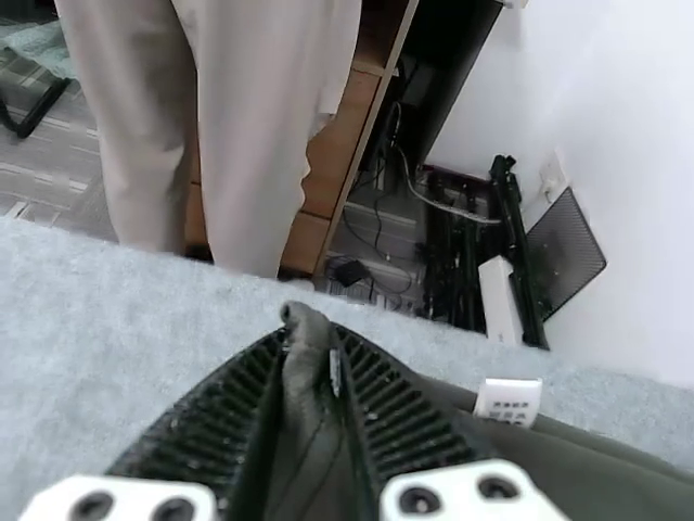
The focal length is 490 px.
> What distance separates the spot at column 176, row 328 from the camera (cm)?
30.5 cm.
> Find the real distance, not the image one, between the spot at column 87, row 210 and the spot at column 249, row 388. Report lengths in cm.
113.8 cm.
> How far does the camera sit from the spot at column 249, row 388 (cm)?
10.1 cm.
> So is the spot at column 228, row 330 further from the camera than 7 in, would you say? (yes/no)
Yes.
